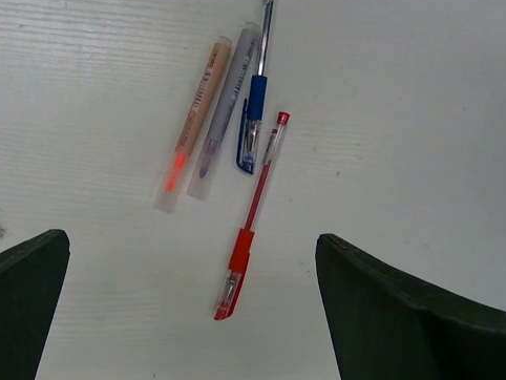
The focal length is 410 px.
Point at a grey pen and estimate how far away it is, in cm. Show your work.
Position in the image: (249, 37)
Edges: (196, 196), (252, 25)
Span in pixels = √((252 - 196)² + (196 - 25)²) = 180 px
Real span ≈ 11.9 cm
Distance = focal length · real span / span in pixels = 410 · 11.9 / 180 = 27.1 cm
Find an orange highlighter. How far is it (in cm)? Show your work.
Position in the image: (216, 63)
Edges: (162, 210), (226, 38)
Span in pixels = √((226 - 162)² + (210 - 38)²) = 184 px
Real span ≈ 12.0 cm
Distance = focal length · real span / span in pixels = 410 · 12.0 / 184 = 26.7 cm
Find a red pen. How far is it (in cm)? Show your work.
Position in the image: (237, 265)
Edges: (222, 319), (282, 112)
Span in pixels = √((282 - 222)² + (319 - 112)²) = 216 px
Real span ≈ 14.7 cm
Distance = focal length · real span / span in pixels = 410 · 14.7 / 216 = 27.9 cm
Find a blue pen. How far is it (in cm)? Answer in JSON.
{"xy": [252, 112], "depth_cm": 27.0}
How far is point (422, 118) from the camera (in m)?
0.296
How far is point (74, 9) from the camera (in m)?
0.252
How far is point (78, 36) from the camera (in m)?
0.254
